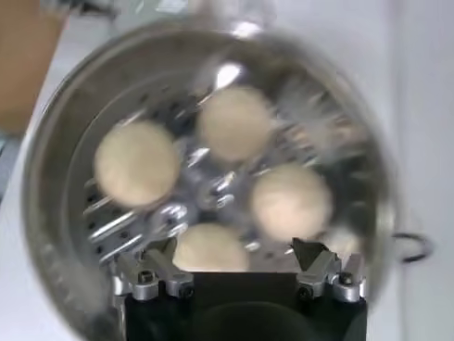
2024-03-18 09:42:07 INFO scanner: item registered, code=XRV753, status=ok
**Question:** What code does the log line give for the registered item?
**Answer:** XRV753

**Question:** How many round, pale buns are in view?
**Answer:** There are four of them.

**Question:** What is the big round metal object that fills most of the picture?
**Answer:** A metal steamer pot

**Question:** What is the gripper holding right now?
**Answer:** Nothing that can be seen

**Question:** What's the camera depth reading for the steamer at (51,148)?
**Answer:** About 0.235 m.

